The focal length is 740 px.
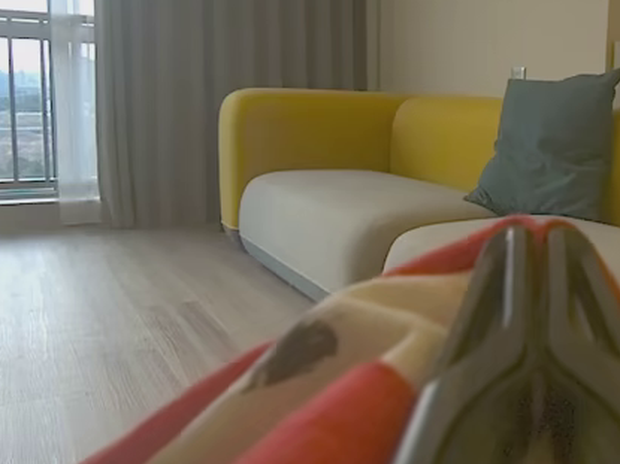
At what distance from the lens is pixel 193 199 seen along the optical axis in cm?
371.3

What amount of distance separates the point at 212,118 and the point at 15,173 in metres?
0.811

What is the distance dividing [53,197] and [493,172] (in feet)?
7.189

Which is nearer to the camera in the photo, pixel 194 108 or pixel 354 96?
pixel 354 96

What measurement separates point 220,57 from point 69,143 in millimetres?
730

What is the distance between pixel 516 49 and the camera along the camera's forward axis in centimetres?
271.0

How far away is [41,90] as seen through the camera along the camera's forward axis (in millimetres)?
3592

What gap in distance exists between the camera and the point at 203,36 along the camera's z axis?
11.899ft

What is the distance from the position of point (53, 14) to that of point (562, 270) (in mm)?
3728

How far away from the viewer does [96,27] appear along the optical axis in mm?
3464

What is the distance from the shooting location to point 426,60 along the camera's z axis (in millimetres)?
3358

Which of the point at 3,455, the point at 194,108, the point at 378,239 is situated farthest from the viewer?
the point at 194,108

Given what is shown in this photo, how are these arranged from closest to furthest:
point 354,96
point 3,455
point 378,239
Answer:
point 3,455, point 378,239, point 354,96

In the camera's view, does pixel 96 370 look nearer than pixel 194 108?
Yes

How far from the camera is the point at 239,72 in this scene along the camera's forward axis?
371.4 centimetres

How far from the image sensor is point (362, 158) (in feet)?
9.793

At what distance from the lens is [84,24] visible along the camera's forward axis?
3.525 meters

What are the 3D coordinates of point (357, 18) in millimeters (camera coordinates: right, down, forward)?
(225, -1108, 3871)

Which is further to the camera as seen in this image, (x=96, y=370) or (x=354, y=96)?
(x=354, y=96)

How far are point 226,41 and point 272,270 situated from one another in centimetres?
141.4

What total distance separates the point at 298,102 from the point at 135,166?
3.223 feet

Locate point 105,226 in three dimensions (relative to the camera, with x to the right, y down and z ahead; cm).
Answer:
(-84.5, -3.7, 362.5)

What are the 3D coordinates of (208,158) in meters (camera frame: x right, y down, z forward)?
(-0.447, -0.344, 3.701)
